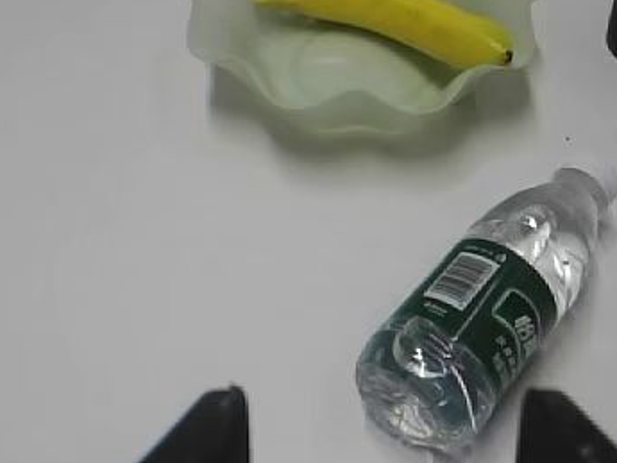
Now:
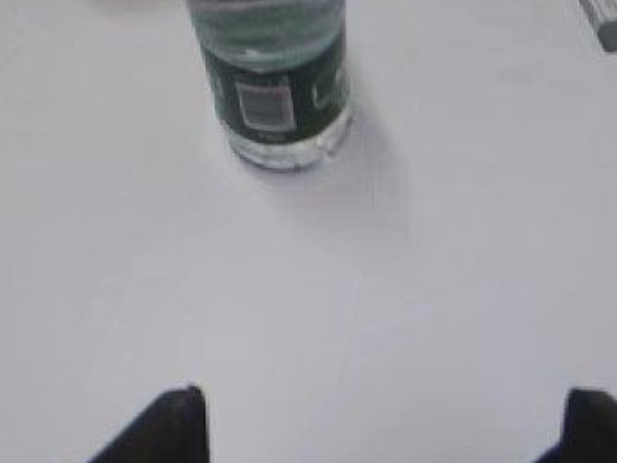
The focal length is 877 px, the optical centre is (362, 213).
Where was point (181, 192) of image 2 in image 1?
[333, 341]
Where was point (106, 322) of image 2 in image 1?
hidden
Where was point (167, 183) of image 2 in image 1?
[322, 331]
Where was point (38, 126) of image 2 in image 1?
[221, 266]
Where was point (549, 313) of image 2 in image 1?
out of view
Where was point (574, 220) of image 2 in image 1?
out of view
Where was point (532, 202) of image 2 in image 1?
out of view
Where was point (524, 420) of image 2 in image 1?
out of view
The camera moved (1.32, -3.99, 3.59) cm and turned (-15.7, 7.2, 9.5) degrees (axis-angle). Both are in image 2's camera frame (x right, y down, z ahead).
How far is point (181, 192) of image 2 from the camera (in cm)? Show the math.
Match in image 1: (333, 341)
Lens distortion: small
Corrected for the turn = (333, 341) rotated by (15.7, -7.2, -9.5) degrees = (223, 112)
Shift in y = 112 - 192 = -80 px
Pixels from centre = 112 - 213 = -101 px
Depth = (focal length × move down - pixels from centre × move ahead) / shift = (877 × (-3.99) - (-101) × 3.59) / (-80) = (-3499.23 - (-362.59)) / (-80) = -3136.64 / (-80) = 39.2 cm
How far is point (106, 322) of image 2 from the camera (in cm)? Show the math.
Match in image 1: hidden, so can't triangulate
Estimated depth ≈ 36.3 cm
